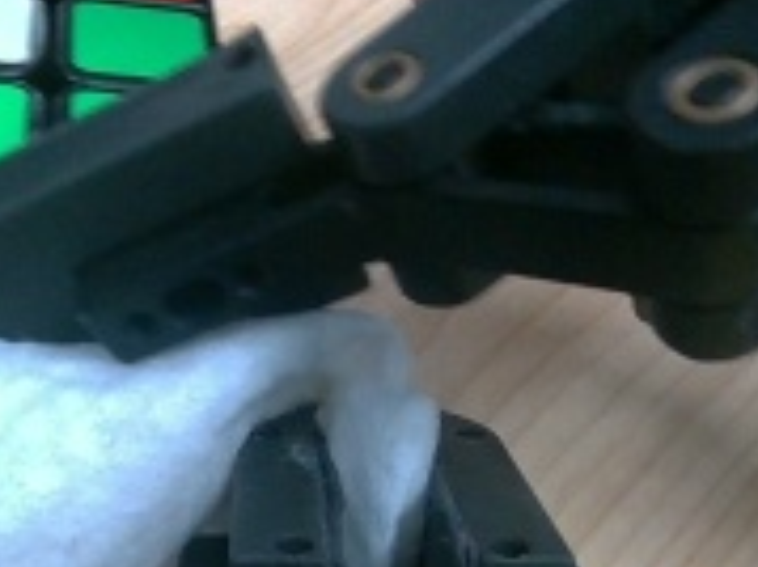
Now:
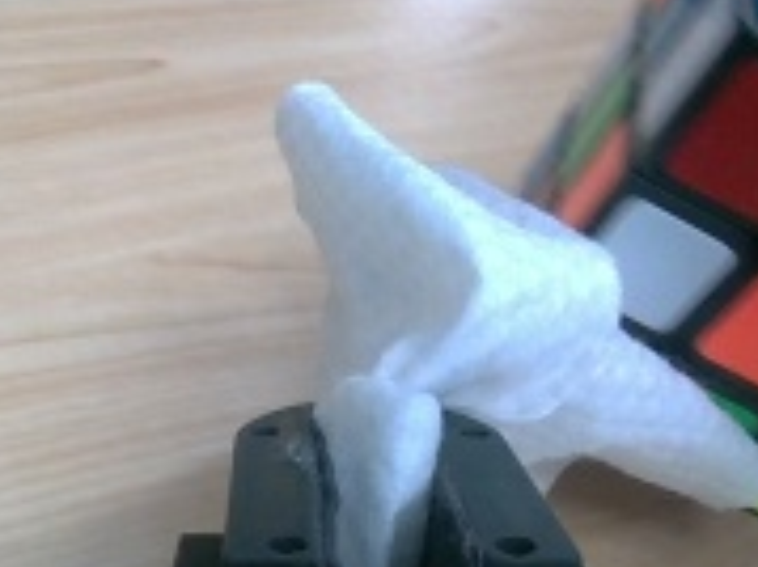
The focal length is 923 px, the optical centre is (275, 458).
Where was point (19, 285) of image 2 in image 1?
out of view
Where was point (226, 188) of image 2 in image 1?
out of view
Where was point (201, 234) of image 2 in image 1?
out of view
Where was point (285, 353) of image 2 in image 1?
out of view
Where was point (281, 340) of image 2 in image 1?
out of view
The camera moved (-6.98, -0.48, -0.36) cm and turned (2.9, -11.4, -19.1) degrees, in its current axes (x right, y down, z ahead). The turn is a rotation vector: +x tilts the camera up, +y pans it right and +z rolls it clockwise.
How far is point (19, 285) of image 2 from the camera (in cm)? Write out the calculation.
In image 1: out of view, so can't triangulate
Estimated depth ≈ 16.4 cm
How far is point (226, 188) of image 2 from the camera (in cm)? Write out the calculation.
In image 1: out of view, so can't triangulate
Estimated depth ≈ 18.9 cm
